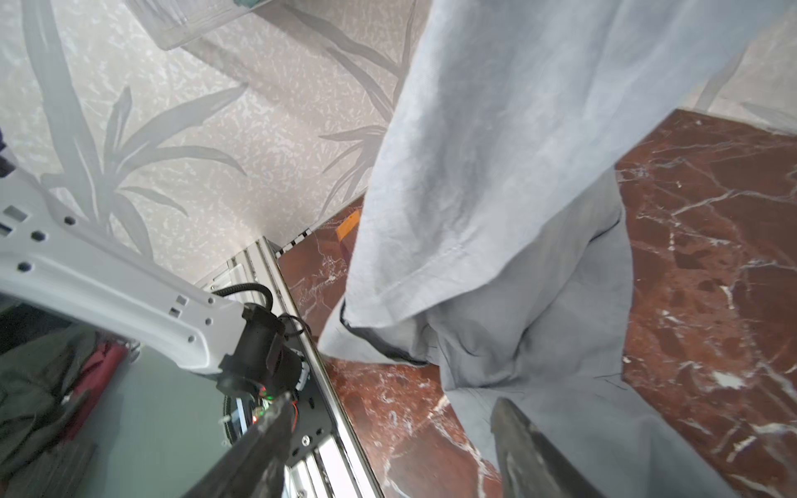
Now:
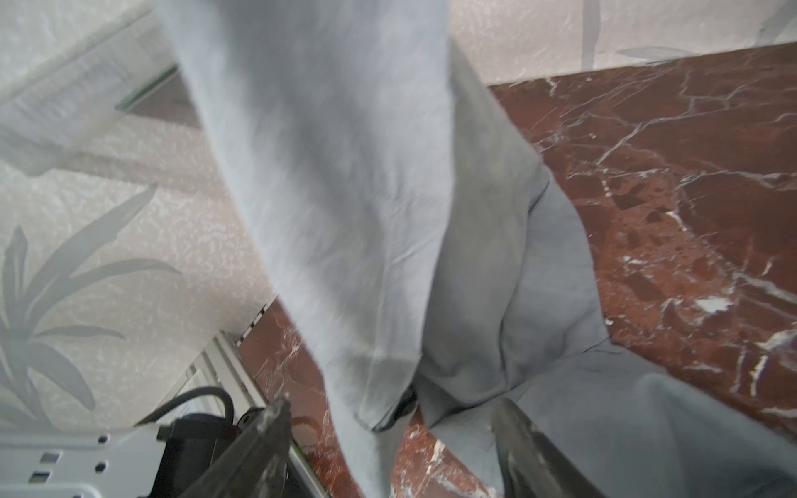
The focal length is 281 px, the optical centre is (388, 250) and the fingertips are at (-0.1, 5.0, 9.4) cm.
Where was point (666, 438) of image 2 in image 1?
[643, 465]
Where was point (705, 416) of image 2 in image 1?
[684, 461]
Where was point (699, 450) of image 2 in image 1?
[665, 483]
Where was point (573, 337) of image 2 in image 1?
[589, 362]
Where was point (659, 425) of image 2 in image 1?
[641, 455]
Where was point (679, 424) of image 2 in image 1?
[658, 460]
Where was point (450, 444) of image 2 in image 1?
[455, 405]
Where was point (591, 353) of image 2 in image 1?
[601, 381]
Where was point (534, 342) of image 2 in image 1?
[551, 352]
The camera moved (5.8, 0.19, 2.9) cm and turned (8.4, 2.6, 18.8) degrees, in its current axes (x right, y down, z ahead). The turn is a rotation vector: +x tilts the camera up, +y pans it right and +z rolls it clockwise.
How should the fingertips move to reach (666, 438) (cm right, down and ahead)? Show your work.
Same point in image 1: (643, 465)
Lens distortion: small, but non-square pixels can throw off triangulation
Depth by eye ≈ 20.8 cm
Right of the camera ≈ 20.7 cm
Down from the camera ≈ 13.0 cm
Offset = (right, down, depth) - fingertips = (20.7, 13.0, 20.8) - (-0.1, 5.0, 9.4) = (20.8, 8.0, 11.4) cm
Between the fingers? no
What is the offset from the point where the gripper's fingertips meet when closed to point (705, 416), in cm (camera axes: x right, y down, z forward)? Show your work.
Same point in image 1: (684, 461)
Lens distortion: small, but non-square pixels can throw off triangulation
Depth by eye ≈ 20.4 cm
Right of the camera ≈ 23.2 cm
Down from the camera ≈ 11.3 cm
Offset = (right, down, depth) - fingertips = (23.2, 11.3, 20.4) - (-0.1, 5.0, 9.4) = (23.3, 6.3, 11.0) cm
Between the fingers? no
